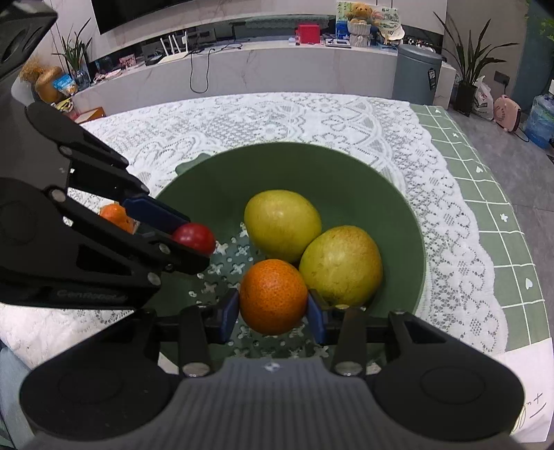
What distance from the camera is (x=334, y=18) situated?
3.948ft

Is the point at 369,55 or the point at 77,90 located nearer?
the point at 369,55

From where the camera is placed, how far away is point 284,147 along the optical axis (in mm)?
219

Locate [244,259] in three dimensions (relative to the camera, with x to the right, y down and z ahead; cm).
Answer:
(-2.7, 2.6, 24.7)

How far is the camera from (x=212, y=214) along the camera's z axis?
0.238m

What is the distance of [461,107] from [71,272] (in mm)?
1985

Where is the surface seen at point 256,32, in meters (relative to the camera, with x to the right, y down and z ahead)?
(-0.111, -1.342, 1.353)

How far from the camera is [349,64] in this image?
121.7 cm

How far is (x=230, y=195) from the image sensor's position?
23.7 centimetres

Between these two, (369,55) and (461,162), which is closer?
(461,162)

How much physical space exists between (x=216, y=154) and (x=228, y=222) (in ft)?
0.225

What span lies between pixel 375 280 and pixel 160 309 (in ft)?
0.496

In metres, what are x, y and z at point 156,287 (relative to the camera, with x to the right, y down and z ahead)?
(-0.050, 0.023, 0.101)

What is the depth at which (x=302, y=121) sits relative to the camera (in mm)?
403

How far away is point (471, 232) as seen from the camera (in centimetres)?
24.2

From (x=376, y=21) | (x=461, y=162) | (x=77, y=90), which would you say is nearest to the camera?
(x=461, y=162)

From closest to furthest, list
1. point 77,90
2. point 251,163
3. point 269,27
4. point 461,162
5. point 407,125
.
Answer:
point 251,163 → point 461,162 → point 407,125 → point 269,27 → point 77,90

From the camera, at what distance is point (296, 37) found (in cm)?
126.4

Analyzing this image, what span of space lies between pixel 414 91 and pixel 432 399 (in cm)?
147.7

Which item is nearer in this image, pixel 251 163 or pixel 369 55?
pixel 251 163

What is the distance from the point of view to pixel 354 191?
0.206 m

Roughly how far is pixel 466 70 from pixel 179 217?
1921 millimetres

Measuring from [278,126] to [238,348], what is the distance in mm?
335
